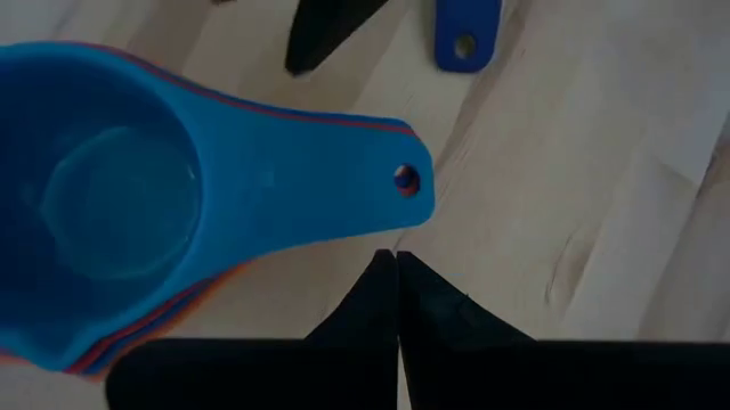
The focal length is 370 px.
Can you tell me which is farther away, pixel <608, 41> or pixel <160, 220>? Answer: Pixel <608, 41>
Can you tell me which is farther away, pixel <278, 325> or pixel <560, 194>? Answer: Pixel <560, 194>
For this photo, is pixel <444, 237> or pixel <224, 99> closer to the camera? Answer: Pixel <224, 99>
